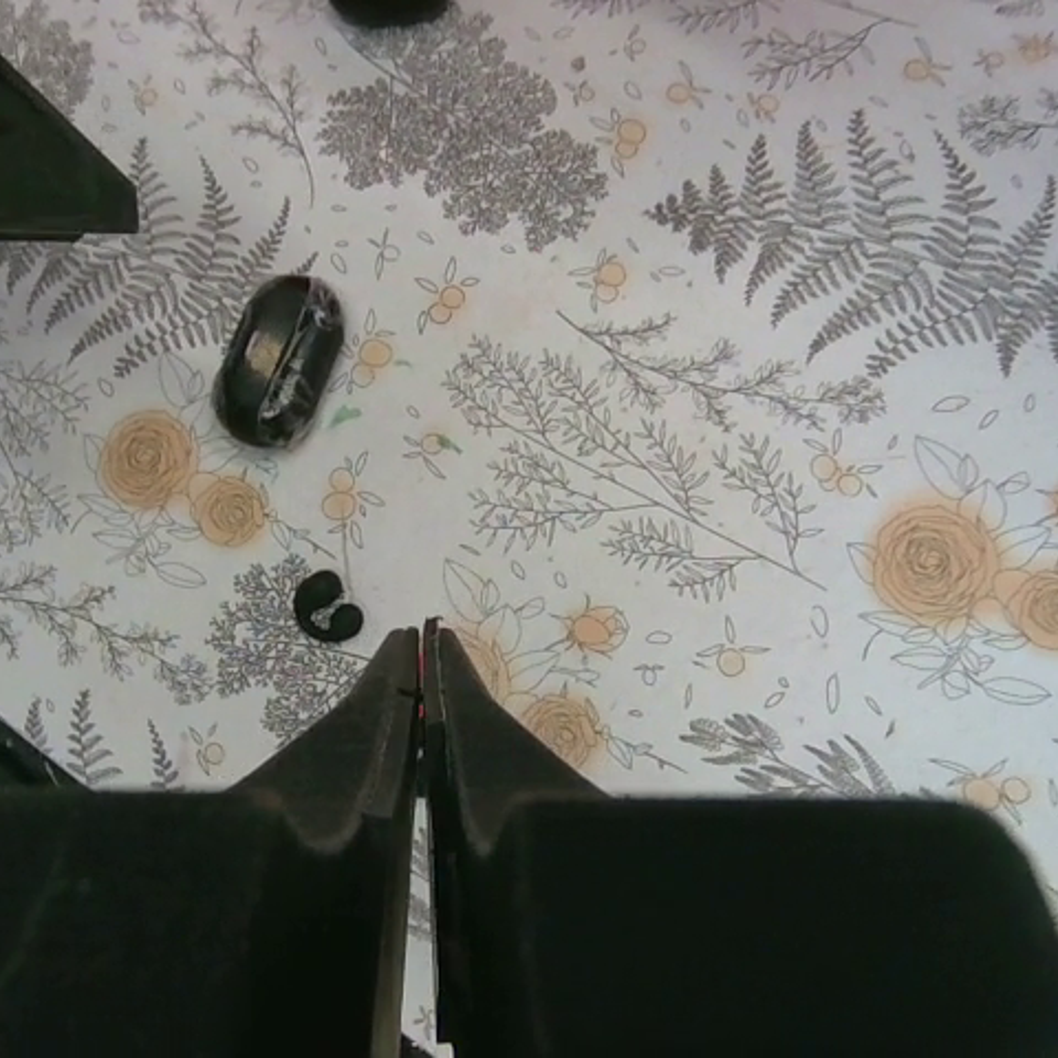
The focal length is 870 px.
gripper aperture needed for the black oval charging case seen at (287, 340)?
0.039 m
